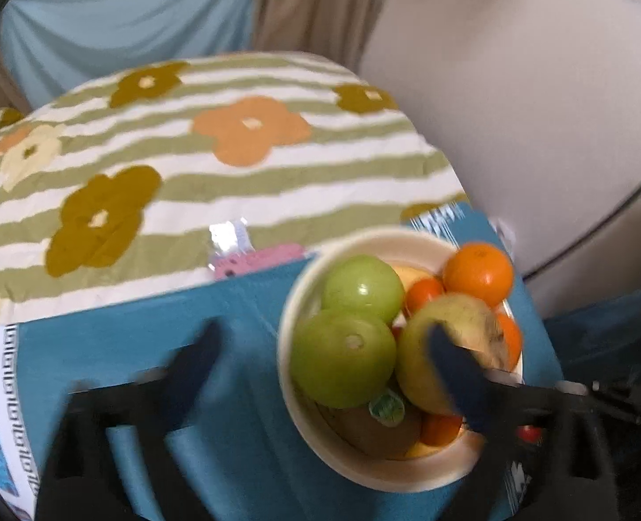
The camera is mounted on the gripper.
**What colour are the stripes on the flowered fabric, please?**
Green and white

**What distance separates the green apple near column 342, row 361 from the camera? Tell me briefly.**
Maybe 12cm.

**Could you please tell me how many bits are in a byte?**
Eight bits

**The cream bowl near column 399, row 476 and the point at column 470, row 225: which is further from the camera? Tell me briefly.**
The point at column 470, row 225, by depth.

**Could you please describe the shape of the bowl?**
The bowl is round.

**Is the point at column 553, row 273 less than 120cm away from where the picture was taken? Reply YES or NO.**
YES

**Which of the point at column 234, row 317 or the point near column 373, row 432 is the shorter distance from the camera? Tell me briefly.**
The point near column 373, row 432 is the nearer one.

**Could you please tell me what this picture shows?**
A bowl of assorted fruit sits on a blue cloth beside a striped, flowered cover, with dark gripper fingers in the foreground.

